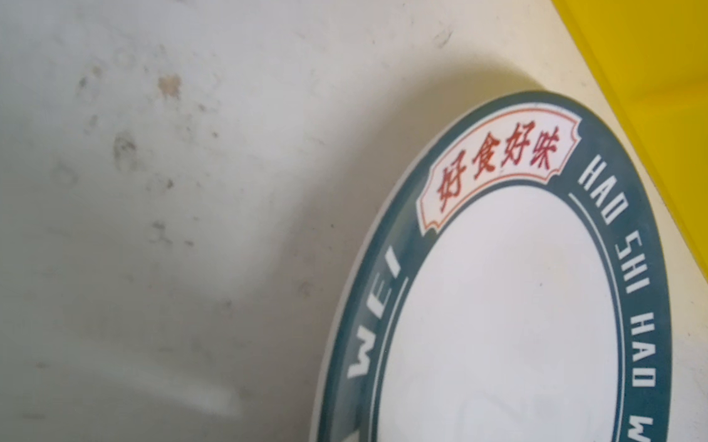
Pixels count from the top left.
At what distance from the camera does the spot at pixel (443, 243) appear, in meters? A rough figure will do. Roughly 0.11 m from the viewpoint.
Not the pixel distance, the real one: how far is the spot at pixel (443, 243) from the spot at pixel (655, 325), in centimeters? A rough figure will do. It's about 12 cm.
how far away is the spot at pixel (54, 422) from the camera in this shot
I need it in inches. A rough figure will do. It's about 3 in away.
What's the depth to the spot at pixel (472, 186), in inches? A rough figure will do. I'd say 4 in.
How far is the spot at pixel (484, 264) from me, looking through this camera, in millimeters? 120 mm from the camera.
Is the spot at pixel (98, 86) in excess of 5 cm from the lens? Yes.
